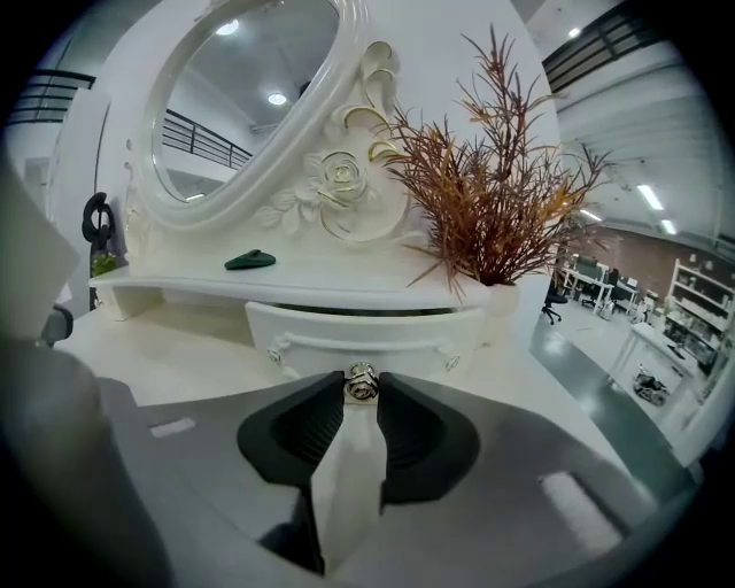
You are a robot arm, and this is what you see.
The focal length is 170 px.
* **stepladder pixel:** Stepladder not found
* **camera proximity the point at x=442, y=216 vs the small drawer at x=361, y=332:** The small drawer at x=361, y=332
